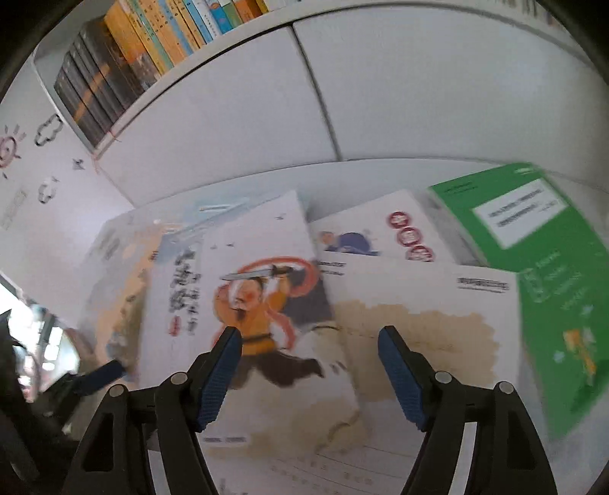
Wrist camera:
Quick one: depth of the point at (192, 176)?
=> Roughly 33.5 centimeters.
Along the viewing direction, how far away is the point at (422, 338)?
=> The camera is 11.3 centimeters from the point at (422, 338).
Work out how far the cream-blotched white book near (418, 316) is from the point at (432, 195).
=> ~11.0 centimeters
